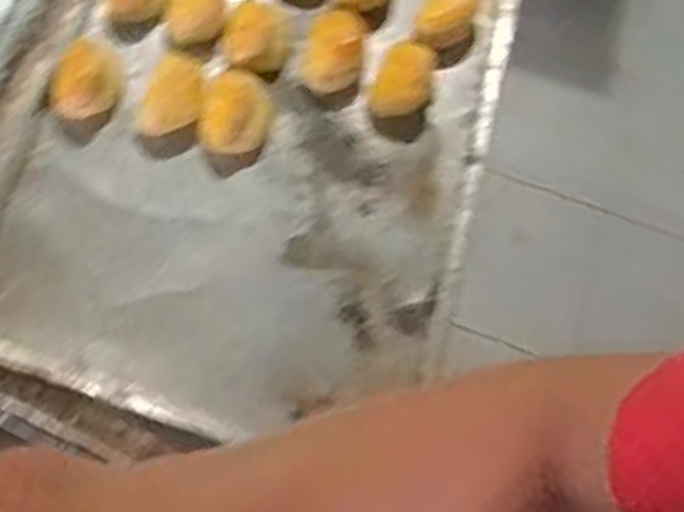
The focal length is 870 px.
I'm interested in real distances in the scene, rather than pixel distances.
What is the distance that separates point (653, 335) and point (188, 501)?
131.4cm

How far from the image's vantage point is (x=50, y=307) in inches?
22.77

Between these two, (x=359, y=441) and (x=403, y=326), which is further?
(x=403, y=326)

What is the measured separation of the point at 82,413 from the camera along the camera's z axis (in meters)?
0.56

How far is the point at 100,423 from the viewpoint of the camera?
0.57 meters

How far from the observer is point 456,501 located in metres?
0.45

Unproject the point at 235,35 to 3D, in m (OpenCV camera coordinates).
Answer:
(-0.082, -0.169, 0.651)

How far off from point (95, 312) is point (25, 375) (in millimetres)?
62

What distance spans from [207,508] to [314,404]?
0.17 meters

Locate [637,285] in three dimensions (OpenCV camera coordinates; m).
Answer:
(0.498, 0.043, 1.664)

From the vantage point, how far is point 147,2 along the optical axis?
64.5cm

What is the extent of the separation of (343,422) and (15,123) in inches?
13.38

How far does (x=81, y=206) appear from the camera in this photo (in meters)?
0.60

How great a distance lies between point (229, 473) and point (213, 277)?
194 mm

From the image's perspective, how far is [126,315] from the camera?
587 mm

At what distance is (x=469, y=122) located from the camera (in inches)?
26.55

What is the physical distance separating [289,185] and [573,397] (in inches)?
10.65

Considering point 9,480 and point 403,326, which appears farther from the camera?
point 403,326

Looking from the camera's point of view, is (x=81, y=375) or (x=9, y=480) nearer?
(x=9, y=480)

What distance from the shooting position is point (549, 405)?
1.466 ft

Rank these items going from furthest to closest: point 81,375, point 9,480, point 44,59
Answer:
1. point 44,59
2. point 81,375
3. point 9,480

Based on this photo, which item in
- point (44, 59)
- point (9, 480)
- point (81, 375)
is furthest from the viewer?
point (44, 59)

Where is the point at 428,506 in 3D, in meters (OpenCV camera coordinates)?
(0.037, 0.117, 0.445)
